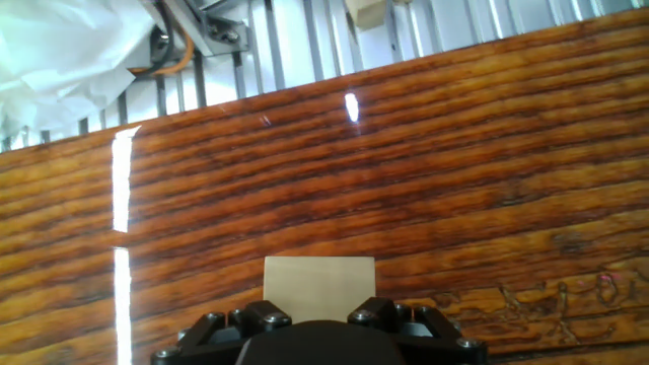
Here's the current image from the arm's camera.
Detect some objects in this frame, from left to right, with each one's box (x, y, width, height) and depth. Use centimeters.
white plastic bag: [0, 0, 154, 138]; 39.3 cm
metal bracket: [145, 0, 104, 60]; 44.2 cm

